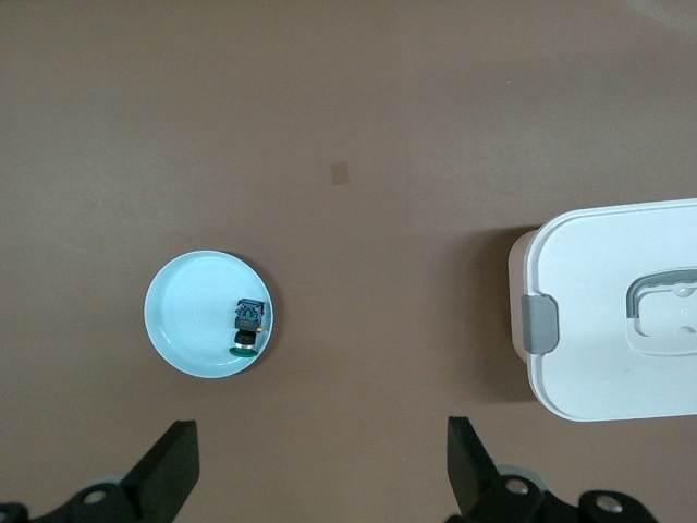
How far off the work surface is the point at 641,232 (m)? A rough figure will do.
0.15
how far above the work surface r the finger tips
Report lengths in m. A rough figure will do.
0.45
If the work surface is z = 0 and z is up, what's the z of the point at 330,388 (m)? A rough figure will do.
0.00
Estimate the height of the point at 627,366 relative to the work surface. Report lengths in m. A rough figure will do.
0.15
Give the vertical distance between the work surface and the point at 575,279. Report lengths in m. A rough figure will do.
0.15
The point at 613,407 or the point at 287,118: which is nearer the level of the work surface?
point at 287,118
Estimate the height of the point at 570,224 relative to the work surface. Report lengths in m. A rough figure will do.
0.15
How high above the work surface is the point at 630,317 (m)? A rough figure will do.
0.15
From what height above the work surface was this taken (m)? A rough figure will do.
0.60
